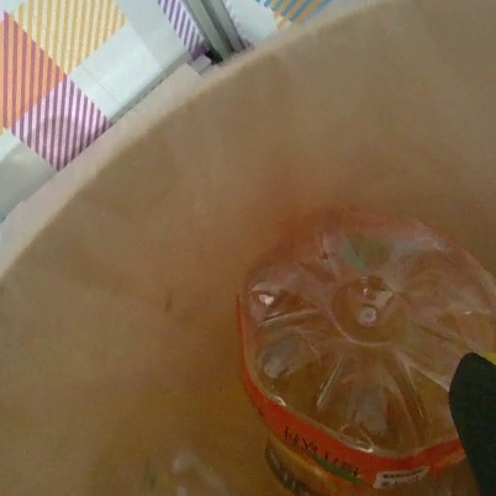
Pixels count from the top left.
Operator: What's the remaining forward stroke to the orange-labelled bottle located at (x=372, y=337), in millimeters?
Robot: 32 millimeters
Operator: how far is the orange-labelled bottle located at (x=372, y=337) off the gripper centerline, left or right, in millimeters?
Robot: Right 43 millimeters
